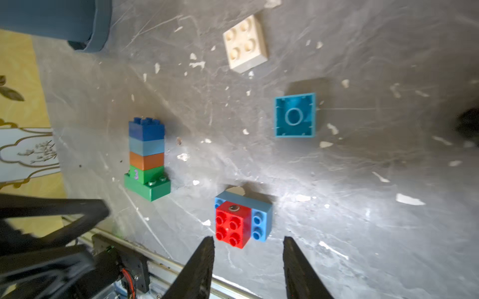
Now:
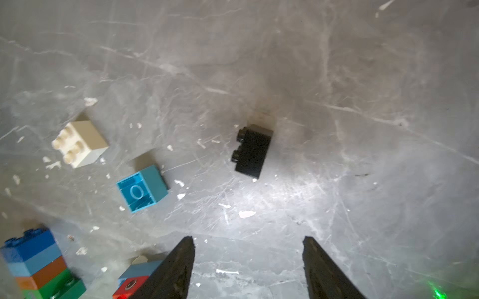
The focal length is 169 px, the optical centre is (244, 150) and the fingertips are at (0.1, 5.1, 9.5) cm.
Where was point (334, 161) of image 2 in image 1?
out of view
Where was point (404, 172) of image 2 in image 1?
out of view
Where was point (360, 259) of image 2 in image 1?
out of view
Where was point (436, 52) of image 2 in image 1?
out of view
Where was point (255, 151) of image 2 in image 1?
out of view
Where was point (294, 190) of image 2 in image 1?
out of view
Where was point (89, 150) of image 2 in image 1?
[258, 53]
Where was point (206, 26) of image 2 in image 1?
out of view
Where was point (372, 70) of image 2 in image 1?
out of view
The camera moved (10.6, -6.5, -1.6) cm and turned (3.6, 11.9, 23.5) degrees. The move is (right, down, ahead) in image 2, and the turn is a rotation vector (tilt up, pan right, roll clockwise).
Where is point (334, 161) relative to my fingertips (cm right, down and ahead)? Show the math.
Match in image 1: out of view, so can't triangulate
Depth by eye ≈ 14.8 cm
Right of the camera = (x − centre x) × depth ÷ focal length = (334 − 244) × 14.8 ÷ 169 = 7.9 cm
Down from the camera = (y − centre y) × depth ÷ focal length = (161 − 150) × 14.8 ÷ 169 = 1.0 cm
From the fingertips = (right, down, depth) − fingertips = (7.9, 1.0, 14.8) − (0.1, 5.1, 9.5) = (7.8, -4.1, 5.3) cm
If I closed now, would that point be between the fingertips? no
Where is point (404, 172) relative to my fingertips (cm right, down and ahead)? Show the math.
Match in image 1: out of view, so can't triangulate
Depth by eye ≈ 14.0 cm
Right of the camera = (x − centre x) × depth ÷ focal length = (404 − 244) × 14.0 ÷ 169 = 13.3 cm
Down from the camera = (y − centre y) × depth ÷ focal length = (172 − 150) × 14.0 ÷ 169 = 1.8 cm
From the fingertips = (right, down, depth) − fingertips = (13.3, 1.8, 14.0) − (0.1, 5.1, 9.5) = (13.2, -3.3, 4.5) cm
If I closed now, would that point be between the fingertips? no
